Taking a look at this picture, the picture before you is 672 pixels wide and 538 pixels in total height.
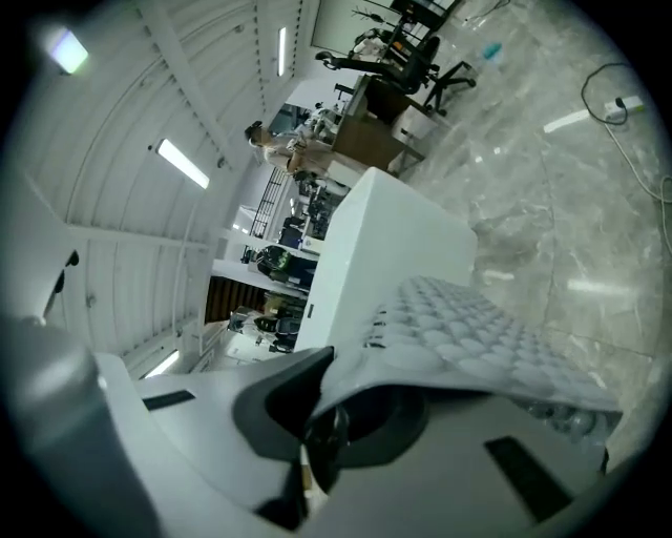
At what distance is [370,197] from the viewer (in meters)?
0.444

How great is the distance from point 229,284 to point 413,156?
4.662 metres

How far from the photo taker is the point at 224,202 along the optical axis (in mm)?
3067

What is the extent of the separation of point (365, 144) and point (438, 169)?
26.04 inches

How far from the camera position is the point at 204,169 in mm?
2039

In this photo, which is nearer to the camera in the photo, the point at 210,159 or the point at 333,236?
the point at 333,236

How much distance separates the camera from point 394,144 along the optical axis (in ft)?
3.576

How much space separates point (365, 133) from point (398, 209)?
3.600 ft

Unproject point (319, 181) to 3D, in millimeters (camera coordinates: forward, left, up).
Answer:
(1624, 210, 979)

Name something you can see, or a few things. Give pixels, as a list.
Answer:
- bumpy mat [489, 337]

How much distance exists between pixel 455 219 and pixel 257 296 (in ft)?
15.665

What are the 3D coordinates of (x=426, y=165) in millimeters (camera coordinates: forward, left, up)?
(1086, -742, 870)

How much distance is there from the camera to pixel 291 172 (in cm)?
142.1

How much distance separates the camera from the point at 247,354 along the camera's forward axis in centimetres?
434.8

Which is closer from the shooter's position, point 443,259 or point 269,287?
point 443,259

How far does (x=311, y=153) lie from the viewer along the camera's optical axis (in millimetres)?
1312

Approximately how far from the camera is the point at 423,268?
1.698 ft

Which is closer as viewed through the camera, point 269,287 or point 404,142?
point 404,142
